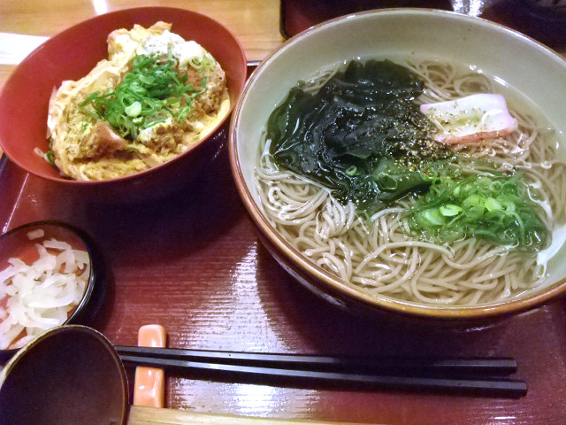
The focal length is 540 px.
Looking at this photo, is the orange chopstick rest farther from the camera than point (120,96)? (yes/no)

No.

How far back from the lens is the wakame seaweed?

The wakame seaweed appears at a camera distance of 0.308m.

Tell me the distance from the viewpoint to the black chopstick @ (343,379).

The depth at the black chopstick @ (343,379) is 0.247m.

For my depth test, please say which of point (439,81) and point (1,334) is the farther object.

Comparing point (439,81) with point (1,334), the object at greater depth is point (439,81).

What's the camera's distance to the chopstick @ (339,371)?

Seen from the camera, the chopstick @ (339,371) lies at a depth of 0.251m.

Along the viewing direction, how far away is point (188,335)?

In this image, the depth of point (188,335) is roughly 0.275m.

